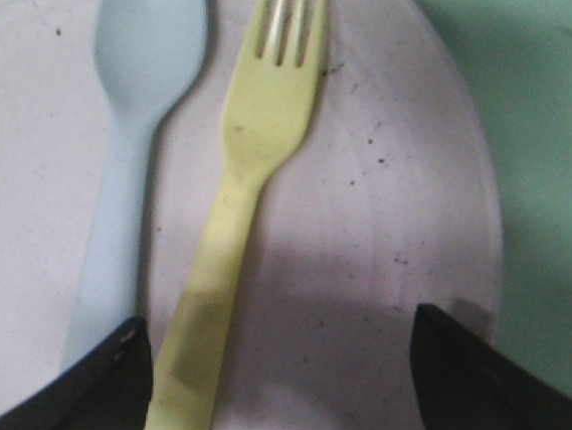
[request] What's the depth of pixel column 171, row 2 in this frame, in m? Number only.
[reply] 0.14
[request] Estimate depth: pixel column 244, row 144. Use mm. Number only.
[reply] 138
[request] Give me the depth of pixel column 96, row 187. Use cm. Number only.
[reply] 14
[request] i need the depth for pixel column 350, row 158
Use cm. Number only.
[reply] 14
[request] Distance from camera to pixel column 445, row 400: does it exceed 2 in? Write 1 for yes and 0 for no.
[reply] 1
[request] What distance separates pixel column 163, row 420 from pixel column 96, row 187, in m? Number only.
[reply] 0.07
